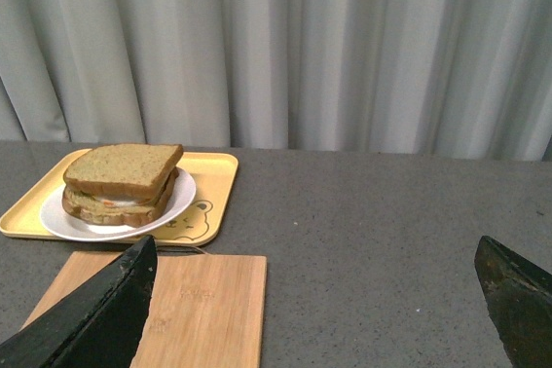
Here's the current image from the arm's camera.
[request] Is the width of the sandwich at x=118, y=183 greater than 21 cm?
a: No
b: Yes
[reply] a
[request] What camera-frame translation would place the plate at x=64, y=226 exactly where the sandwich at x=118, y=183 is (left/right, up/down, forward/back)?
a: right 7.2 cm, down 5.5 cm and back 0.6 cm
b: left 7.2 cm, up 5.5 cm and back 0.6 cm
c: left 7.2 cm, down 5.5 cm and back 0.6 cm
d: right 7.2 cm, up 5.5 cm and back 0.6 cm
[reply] d
